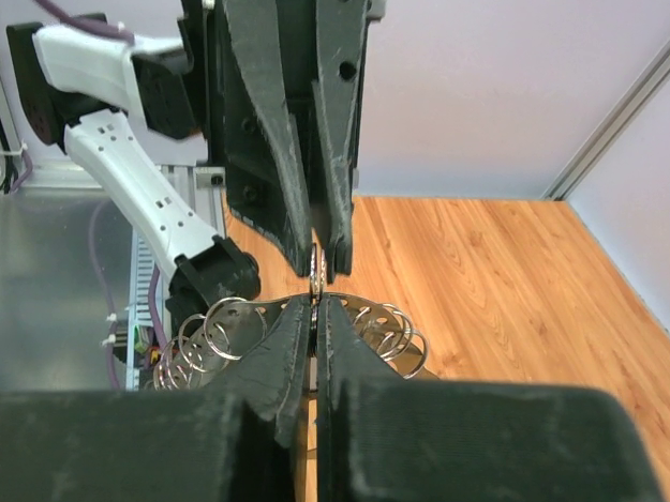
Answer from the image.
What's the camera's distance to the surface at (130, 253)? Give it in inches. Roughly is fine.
24 inches
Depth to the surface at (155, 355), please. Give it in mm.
524 millimetres
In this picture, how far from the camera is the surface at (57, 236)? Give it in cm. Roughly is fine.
59 centimetres
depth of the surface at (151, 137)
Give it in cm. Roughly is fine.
69 centimetres
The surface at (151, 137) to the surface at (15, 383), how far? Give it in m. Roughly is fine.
0.39 metres
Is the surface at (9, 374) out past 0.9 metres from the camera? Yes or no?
no
